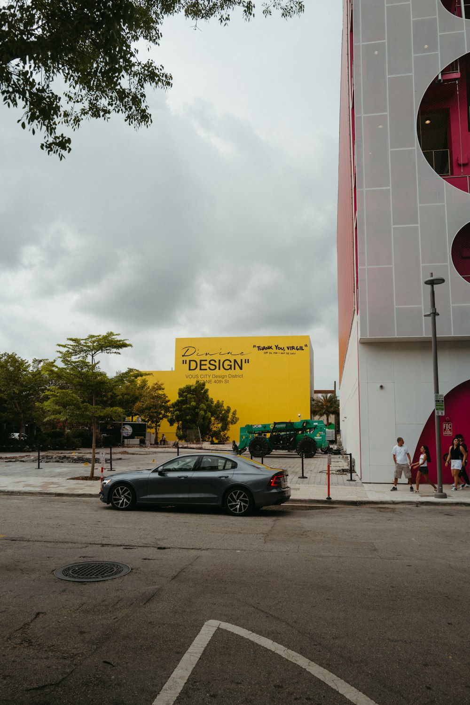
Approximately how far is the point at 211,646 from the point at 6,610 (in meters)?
2.21

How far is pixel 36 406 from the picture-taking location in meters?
36.8

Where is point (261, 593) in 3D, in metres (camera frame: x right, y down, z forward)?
(0.29, 2.60, 5.46)

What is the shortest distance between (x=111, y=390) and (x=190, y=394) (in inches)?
1450

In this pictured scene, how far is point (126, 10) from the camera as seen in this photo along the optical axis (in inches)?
237

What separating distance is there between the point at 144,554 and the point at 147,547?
46cm

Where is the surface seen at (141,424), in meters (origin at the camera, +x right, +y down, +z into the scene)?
(-10.36, 7.94, 55.84)

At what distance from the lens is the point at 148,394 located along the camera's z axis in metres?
58.5

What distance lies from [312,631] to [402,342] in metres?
14.1

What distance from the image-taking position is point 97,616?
4781mm

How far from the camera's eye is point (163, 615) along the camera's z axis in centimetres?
478

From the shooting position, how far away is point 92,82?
26.4 ft

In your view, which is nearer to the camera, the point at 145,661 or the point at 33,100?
the point at 145,661

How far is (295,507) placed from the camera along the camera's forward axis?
12.6 meters

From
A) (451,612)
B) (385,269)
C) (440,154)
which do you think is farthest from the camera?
(440,154)

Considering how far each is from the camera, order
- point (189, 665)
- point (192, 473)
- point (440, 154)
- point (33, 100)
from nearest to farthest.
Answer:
point (189, 665), point (33, 100), point (192, 473), point (440, 154)

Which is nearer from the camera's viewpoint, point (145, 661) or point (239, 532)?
point (145, 661)

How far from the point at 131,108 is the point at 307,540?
7.78 meters

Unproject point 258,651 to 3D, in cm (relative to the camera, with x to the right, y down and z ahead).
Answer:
(19, 237, 402)

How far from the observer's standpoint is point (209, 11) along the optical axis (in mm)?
8664

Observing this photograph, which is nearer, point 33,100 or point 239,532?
point 33,100

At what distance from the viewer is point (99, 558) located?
6.98m

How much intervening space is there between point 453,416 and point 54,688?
16.1m
